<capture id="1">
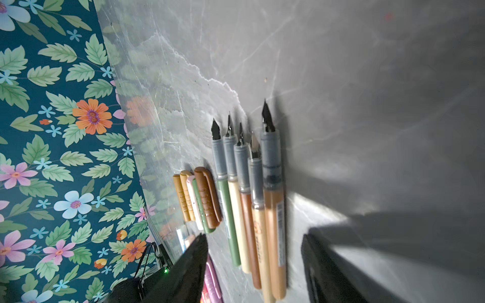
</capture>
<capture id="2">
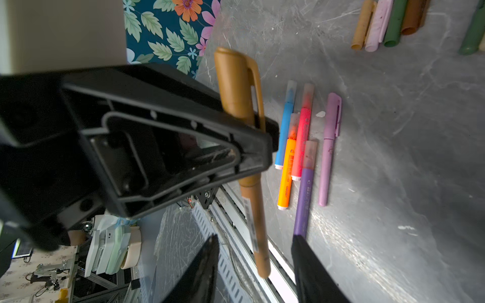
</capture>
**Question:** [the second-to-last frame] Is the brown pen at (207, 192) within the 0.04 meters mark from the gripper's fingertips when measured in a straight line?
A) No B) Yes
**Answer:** A) No

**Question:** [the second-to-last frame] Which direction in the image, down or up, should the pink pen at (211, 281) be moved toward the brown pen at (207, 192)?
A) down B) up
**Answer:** B) up

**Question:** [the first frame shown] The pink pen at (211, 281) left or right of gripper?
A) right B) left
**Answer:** B) left

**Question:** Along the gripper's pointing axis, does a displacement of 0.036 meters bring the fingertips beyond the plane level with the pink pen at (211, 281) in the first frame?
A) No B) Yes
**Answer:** A) No

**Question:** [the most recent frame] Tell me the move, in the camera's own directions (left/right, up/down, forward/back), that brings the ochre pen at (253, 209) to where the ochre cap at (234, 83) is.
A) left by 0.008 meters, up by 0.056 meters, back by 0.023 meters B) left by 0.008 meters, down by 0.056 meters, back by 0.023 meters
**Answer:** A) left by 0.008 meters, up by 0.056 meters, back by 0.023 meters

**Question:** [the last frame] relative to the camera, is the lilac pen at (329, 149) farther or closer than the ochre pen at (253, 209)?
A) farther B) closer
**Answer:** A) farther

